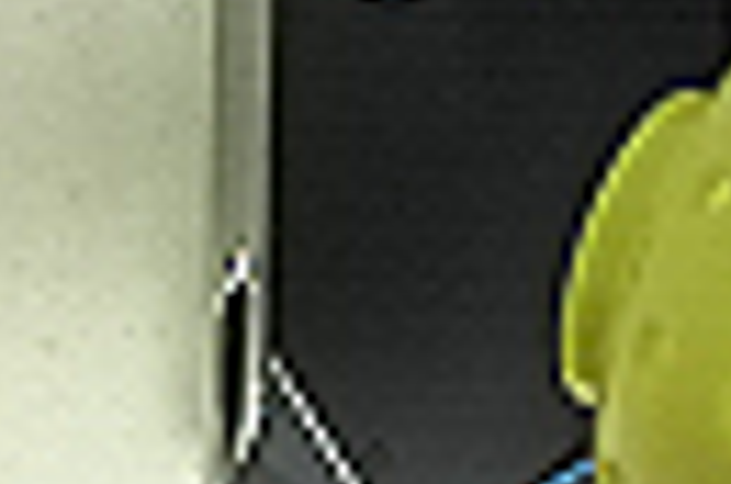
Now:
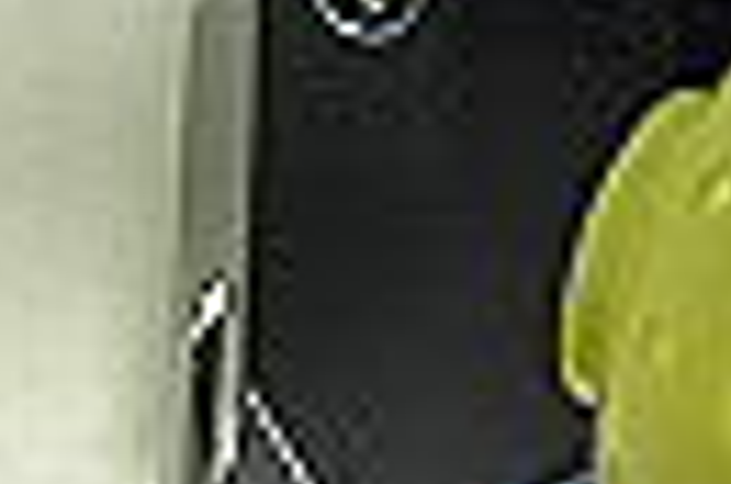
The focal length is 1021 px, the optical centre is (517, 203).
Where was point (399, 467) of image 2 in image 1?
[424, 434]
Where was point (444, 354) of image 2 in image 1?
[470, 318]
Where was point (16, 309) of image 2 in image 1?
[54, 266]
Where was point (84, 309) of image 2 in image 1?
[121, 265]
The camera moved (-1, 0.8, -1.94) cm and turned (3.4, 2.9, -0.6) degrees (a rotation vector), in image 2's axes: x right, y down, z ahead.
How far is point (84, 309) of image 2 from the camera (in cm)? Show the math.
Same point in image 1: (121, 265)
Lens distortion: small
With the camera's turn undone = (121, 265) rotated by (-3.4, -2.9, 0.6) degrees = (57, 324)
Parallax in x = 57 − 84 = -27 px
Pixels from centre = 57 − 517 = -460 px
Depth = (focal length × move right − pixels from centre × move ahead) / parallax = (1021 × (-1) − (-460) × (-1.94)) / (-27) = (-1021 − 892.4) / (-27) = -1913.4 / (-27) = 70.9 cm
